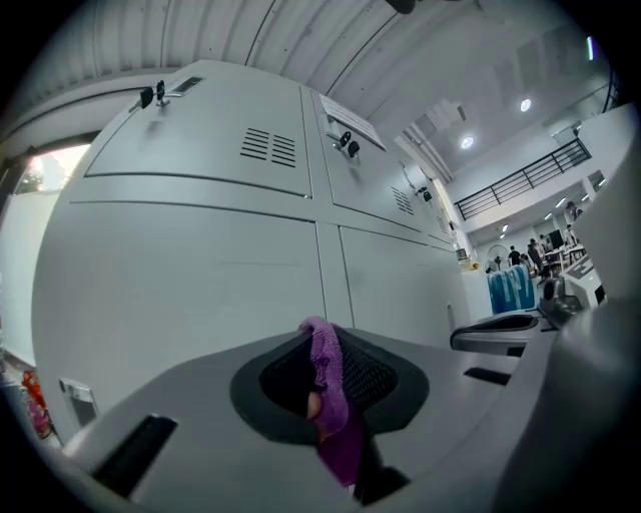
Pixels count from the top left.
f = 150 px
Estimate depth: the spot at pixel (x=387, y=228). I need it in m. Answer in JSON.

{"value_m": 0.228}

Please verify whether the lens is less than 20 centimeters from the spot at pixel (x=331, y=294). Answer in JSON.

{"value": true}

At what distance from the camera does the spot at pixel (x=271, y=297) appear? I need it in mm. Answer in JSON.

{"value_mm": 111}

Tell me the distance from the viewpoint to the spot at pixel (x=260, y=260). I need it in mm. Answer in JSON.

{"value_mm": 116}

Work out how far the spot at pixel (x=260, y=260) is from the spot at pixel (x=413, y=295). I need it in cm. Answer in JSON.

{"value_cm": 22.7}

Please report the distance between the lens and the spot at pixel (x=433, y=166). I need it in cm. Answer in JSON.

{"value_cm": 473.1}

